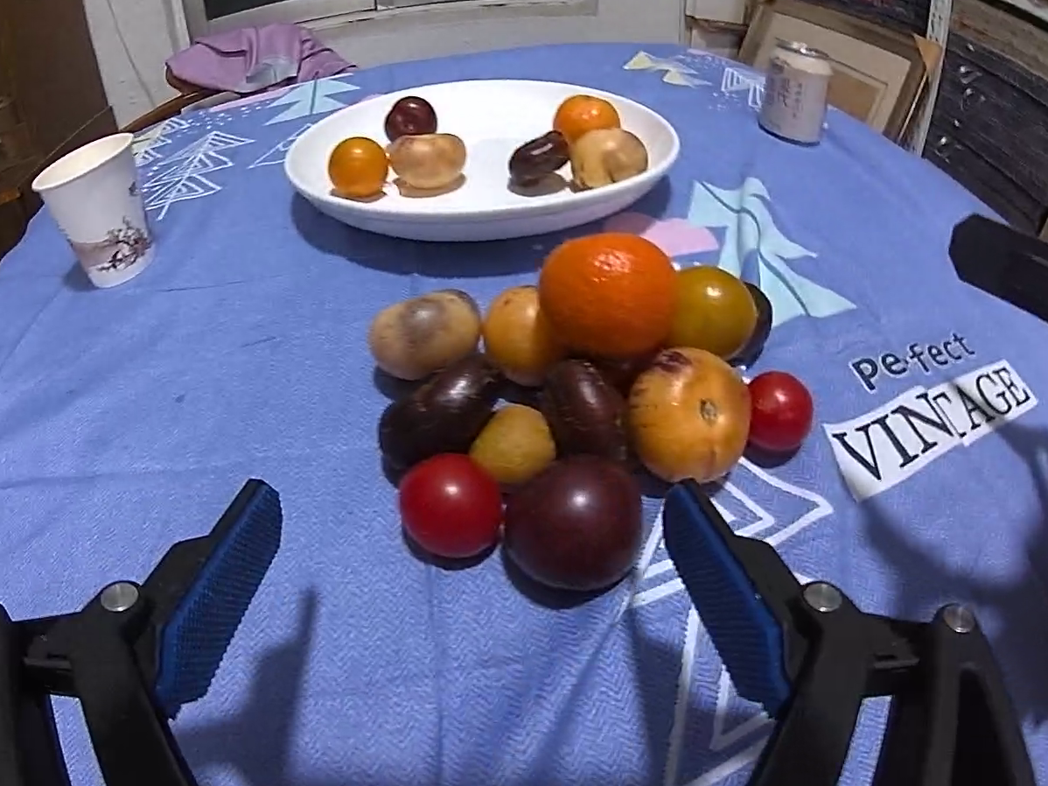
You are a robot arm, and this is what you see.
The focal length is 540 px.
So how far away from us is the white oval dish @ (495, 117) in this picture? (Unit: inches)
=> 16
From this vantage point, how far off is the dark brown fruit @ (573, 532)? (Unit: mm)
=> 132
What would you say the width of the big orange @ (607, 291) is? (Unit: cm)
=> 4
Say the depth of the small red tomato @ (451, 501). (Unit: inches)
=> 6
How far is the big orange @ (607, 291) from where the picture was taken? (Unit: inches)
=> 6
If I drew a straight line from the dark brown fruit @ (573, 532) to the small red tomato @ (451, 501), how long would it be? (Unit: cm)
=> 4
